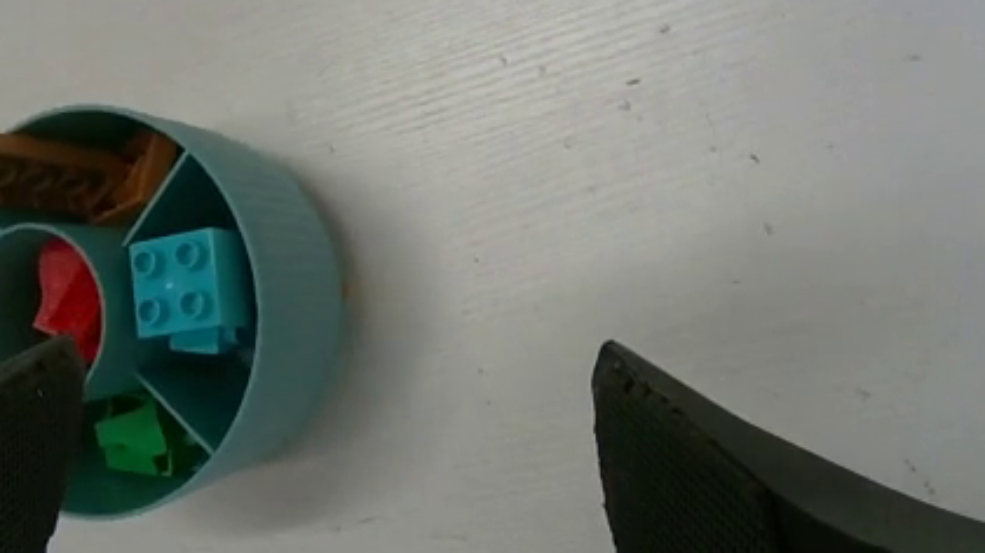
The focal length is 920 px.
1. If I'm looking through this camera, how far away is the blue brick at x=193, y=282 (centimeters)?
29.5
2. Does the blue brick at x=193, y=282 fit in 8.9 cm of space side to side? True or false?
true
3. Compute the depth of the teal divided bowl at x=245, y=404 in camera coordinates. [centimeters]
30.5
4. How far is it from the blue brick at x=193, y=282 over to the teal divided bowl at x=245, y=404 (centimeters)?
4.5
